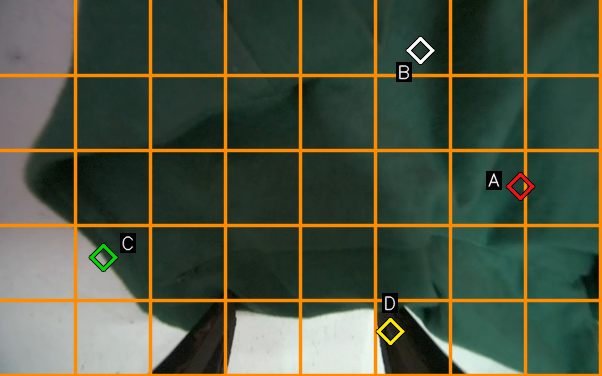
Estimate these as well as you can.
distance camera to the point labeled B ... 2.5 in
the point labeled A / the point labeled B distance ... 2.3 in
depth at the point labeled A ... 2.9 in
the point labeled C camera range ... 3.4 in
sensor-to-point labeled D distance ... 3.1 in
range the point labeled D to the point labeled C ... 4.6 in
